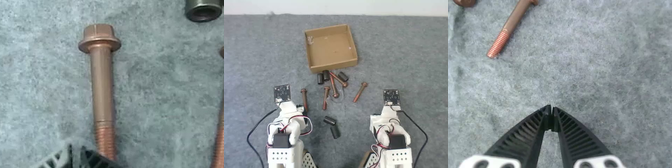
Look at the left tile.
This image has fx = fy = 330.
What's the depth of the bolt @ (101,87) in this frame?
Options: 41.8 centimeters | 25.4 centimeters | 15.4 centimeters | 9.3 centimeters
15.4 centimeters
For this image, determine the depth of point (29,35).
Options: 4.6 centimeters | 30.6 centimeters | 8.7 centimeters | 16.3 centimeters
16.3 centimeters
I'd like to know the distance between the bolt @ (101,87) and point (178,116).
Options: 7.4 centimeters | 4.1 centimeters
4.1 centimeters
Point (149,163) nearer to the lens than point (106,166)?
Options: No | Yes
No
